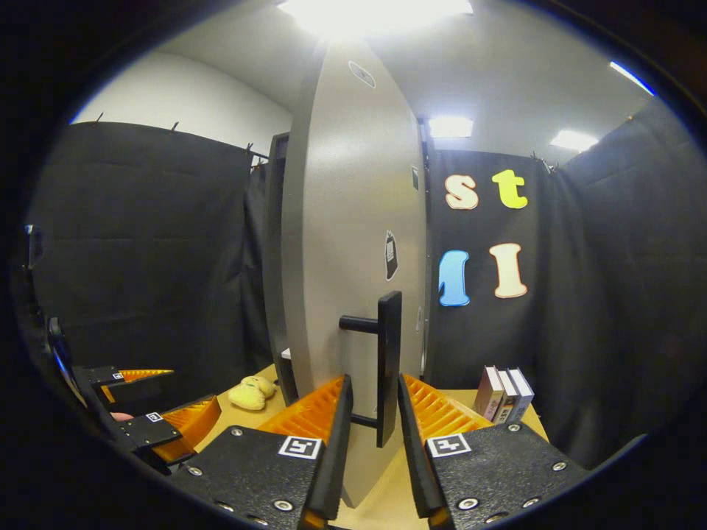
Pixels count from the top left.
Does the spot at pixel column 476, row 203 lie beyond 53 centimetres of the camera?
yes

Given the spot at pixel column 173, row 292 and the spot at pixel column 459, row 195, return the one farther from the camera.
the spot at pixel column 459, row 195

closer to camera: the spot at pixel column 514, row 196 or the spot at pixel column 324, row 401?
the spot at pixel column 324, row 401

